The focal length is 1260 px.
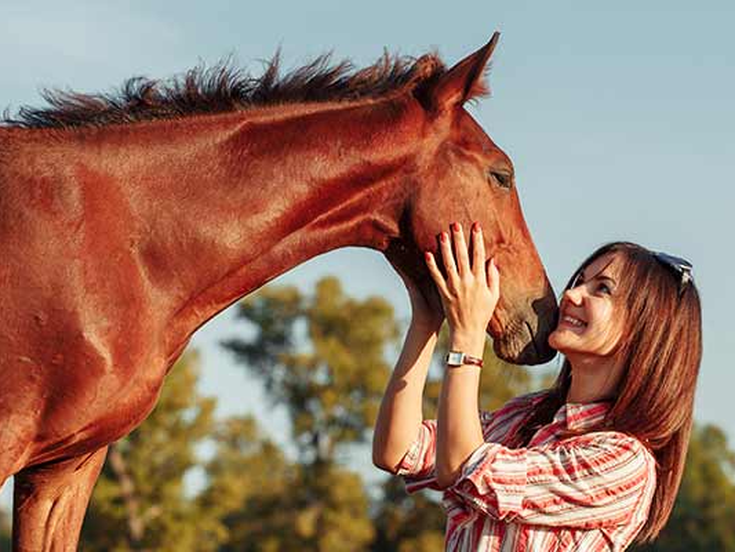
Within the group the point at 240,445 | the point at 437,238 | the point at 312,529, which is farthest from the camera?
the point at 240,445

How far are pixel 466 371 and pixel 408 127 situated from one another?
1401 mm

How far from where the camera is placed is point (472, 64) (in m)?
5.83

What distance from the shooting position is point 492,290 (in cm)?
550

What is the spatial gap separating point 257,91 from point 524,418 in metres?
1.96

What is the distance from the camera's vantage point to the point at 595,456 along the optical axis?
4.81 metres

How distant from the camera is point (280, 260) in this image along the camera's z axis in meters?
5.76

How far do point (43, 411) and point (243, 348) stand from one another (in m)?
51.1

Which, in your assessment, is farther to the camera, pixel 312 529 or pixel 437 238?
pixel 312 529

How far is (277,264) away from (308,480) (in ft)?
139

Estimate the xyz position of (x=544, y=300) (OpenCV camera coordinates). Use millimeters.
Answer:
(817, 112, 5826)

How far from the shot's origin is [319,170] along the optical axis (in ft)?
18.8

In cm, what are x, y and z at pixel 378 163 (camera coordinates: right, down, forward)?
(5, -52, 580)

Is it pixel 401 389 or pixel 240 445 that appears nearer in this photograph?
pixel 401 389

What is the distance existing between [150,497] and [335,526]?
1204 cm

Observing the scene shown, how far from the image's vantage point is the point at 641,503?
16.1ft

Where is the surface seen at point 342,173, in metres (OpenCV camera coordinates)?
(-0.11, -0.47, 5.78)

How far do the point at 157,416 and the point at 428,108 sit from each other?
30.0 m

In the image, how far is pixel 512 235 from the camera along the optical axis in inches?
230

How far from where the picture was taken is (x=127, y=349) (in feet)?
16.8

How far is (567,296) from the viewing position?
5.28 m

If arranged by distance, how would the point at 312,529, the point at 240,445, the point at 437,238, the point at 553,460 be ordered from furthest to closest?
the point at 240,445, the point at 312,529, the point at 437,238, the point at 553,460
